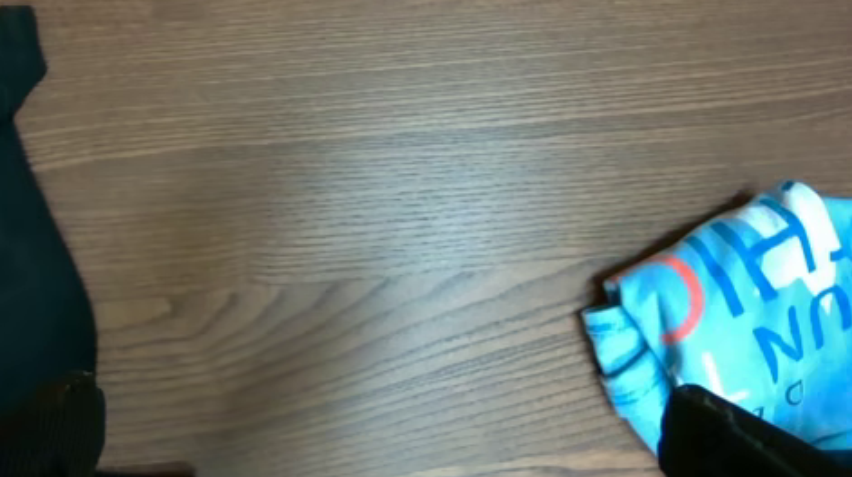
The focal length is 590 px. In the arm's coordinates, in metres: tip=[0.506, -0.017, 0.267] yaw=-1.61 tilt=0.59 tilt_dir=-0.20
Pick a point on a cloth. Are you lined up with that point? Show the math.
Cloth: pixel (755, 317)
Going straight down, the gripper lands at: (336, 306)
Gap right in the picture: about 0.239 m
Gap up in the picture: about -0.002 m
Picture right, in the arm's axes = (cos(yaw), sin(yaw)) = (cos(-1.61), sin(-1.61)) = (-0.039, -0.999)
Picture up, in the arm's axes = (-sin(yaw), cos(yaw)) = (0.999, -0.039)
Move = gap right * picture right + gap up * picture up = 0.239 * (-0.039, -0.999) + (-0.002) * (0.999, -0.039) = (-0.011, -0.239) m
New position = tip + move = (0.506, -0.017) + (-0.011, -0.239) = (0.495, -0.256) m
Length of the move = sqrt((-0.011)^2 + (-0.239)^2) = 0.239 m
Lined up (within 0.02 m)? 0.239 >= 0.02, so no
